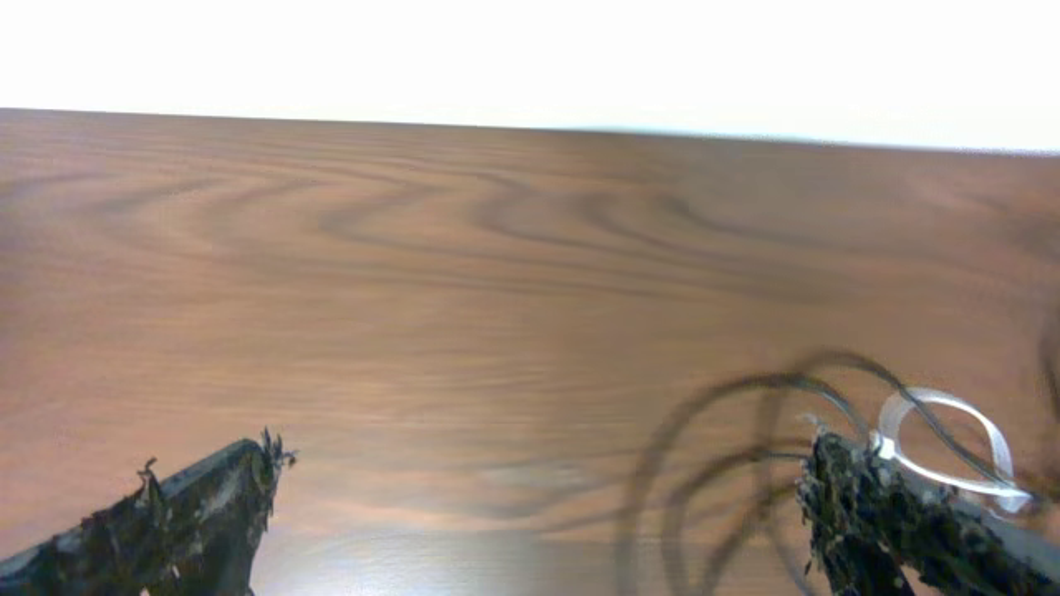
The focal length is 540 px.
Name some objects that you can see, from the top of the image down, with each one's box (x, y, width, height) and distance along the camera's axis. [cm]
1. black cable: [614, 372, 256, 224], 41.9 cm
2. white plastic ring: [878, 387, 154, 126], 43.1 cm

